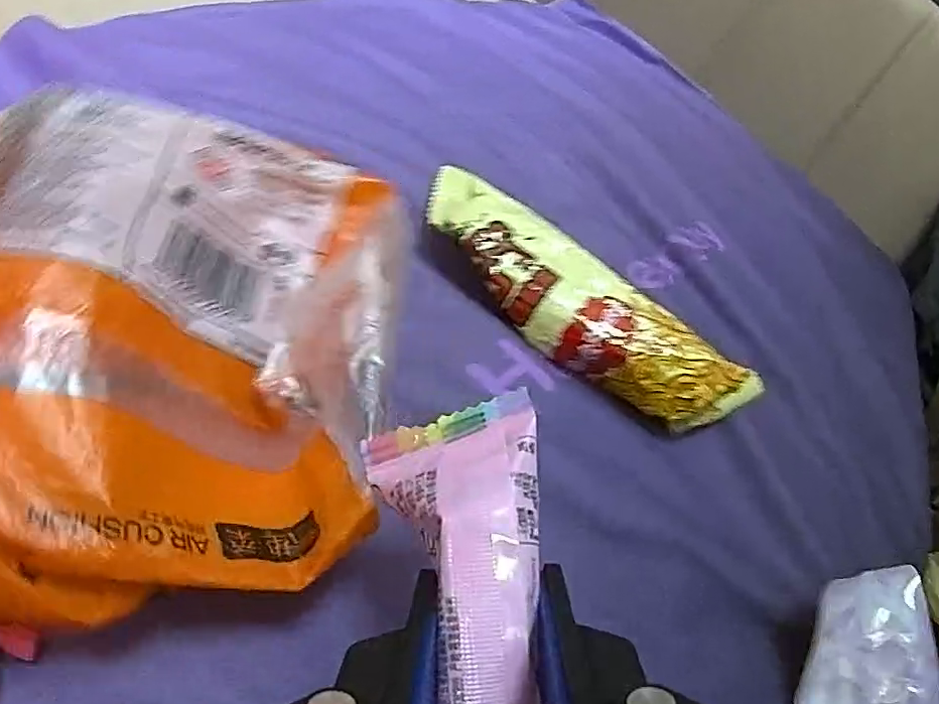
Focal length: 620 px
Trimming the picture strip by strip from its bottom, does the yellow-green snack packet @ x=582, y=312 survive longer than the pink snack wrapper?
Yes
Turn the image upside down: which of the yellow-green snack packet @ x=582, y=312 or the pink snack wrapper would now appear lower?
The yellow-green snack packet
